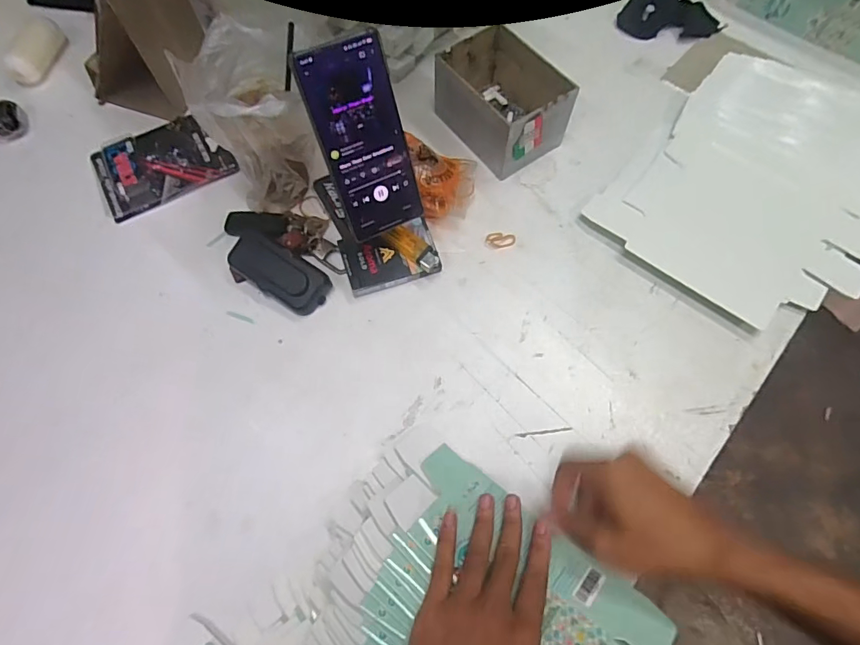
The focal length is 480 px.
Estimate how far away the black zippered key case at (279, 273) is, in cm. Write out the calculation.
Edge pixels: (234, 245), (325, 302)
Physical size parallel to the image plane ≈ 11.1 cm
Size in the image = √((325 − 234)² + (302 − 245)²) = 107 px
Depth = focal length × physical size ÷ size in the image = 480 × 11.1 ÷ 107 = 49.8 cm
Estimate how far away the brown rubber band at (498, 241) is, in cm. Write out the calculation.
Edge pixels: (484, 240), (516, 240)
Physical size parallel to the image plane ≈ 3.4 cm
Size in the image = 516 − 484 = 32 px
Depth = focal length × physical size ÷ size in the image = 480 × 3.4 ÷ 32 = 51.0 cm
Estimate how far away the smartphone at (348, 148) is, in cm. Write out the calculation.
Edge pixels: (330, 41), (386, 231)
Physical size parallel to the image plane ≈ 17.5 cm
Size in the image = √((386 − 330)² + (231 − 41)²) = 198 px
Depth = focal length × physical size ÷ size in the image = 480 × 17.5 ÷ 198 = 42.4 cm
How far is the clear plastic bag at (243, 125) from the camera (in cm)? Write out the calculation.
Edge pixels: (218, 16), (296, 206)
Physical size parallel to the image plane ≈ 19.7 cm
Size in the image = √((296 − 218)² + (206 − 16)²) = 205 px
Depth = focal length × physical size ÷ size in the image = 480 × 19.7 ÷ 205 = 46.1 cm
